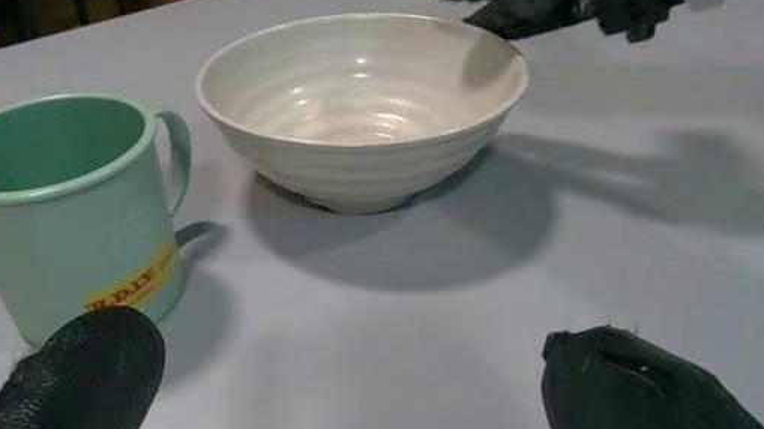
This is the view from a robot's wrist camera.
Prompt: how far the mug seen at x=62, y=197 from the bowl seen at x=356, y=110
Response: Around 9 in

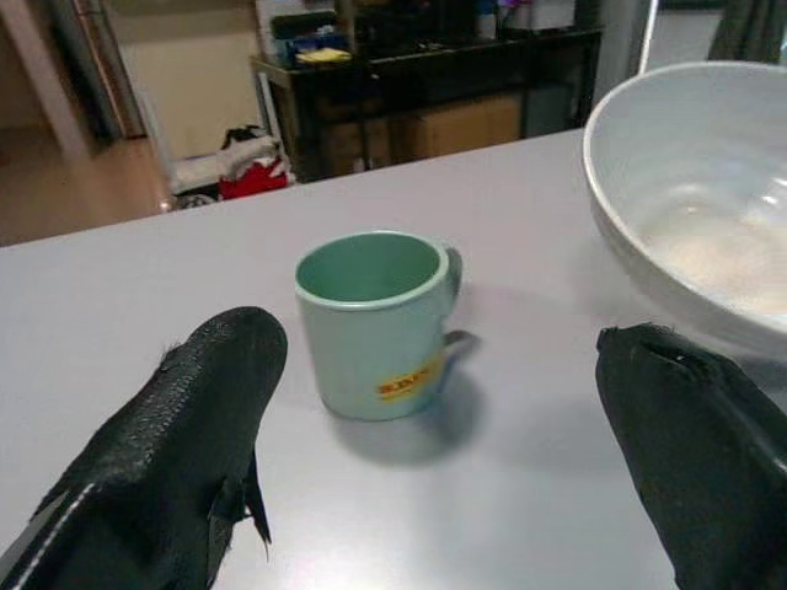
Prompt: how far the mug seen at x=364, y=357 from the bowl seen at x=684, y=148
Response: Around 8 in

